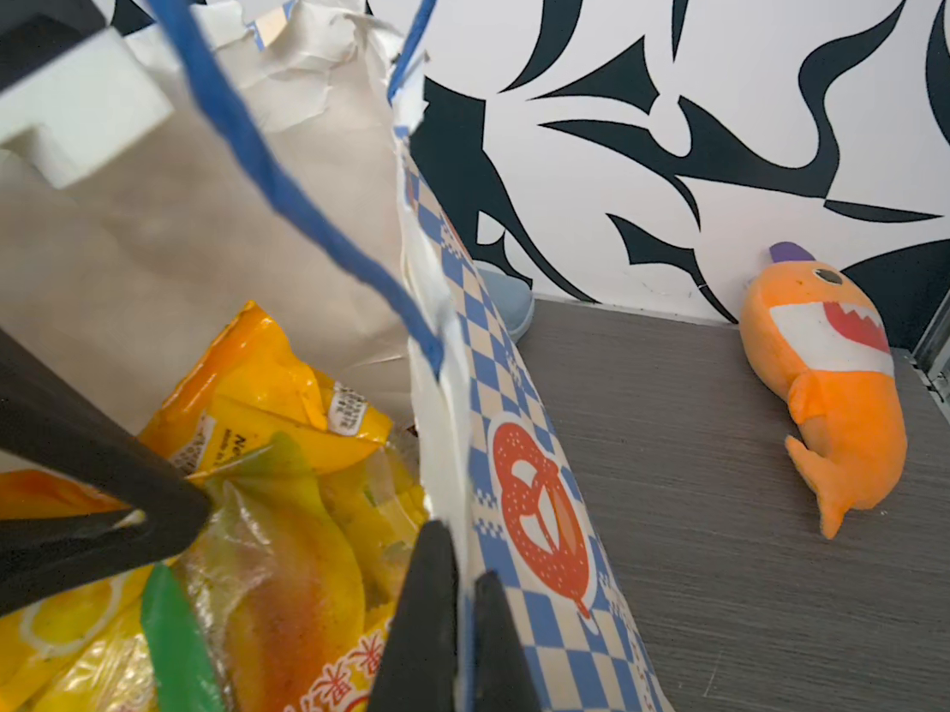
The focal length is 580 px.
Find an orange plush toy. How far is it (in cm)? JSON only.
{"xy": [812, 327], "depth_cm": 45.5}
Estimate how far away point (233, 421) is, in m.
0.172
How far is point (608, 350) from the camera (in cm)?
53.7
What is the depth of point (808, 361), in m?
0.444
